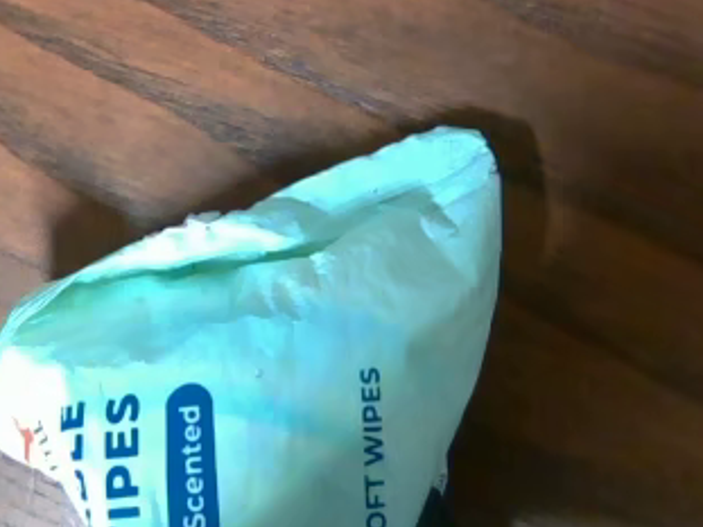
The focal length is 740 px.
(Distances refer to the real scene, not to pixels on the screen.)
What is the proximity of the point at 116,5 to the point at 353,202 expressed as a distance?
4.7cm

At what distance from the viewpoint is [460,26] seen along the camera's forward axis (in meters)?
0.095

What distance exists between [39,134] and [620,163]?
0.083 m

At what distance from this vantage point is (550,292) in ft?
0.317

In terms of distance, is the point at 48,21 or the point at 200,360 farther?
the point at 48,21

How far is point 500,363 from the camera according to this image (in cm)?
9.9

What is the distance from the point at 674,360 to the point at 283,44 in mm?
66

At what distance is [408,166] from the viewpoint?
9.2 cm

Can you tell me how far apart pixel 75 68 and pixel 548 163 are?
0.227 ft

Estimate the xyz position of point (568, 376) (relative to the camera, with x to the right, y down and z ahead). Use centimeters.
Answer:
(2.8, 1.5, 9.7)

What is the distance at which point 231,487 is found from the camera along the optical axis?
0.077m

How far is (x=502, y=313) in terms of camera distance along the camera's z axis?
0.323 ft

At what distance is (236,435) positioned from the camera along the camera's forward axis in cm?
7.9

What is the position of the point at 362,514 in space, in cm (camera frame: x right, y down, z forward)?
(0.1, 2.7, 7.8)

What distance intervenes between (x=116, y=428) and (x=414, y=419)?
33 millimetres

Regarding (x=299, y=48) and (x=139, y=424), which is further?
(x=299, y=48)

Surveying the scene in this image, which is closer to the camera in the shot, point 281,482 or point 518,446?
point 281,482

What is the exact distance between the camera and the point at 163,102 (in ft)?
0.346

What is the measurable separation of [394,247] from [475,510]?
0.042m

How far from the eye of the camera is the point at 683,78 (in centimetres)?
9.0

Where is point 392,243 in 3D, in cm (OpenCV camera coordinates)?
(0.5, -0.2, 8.6)
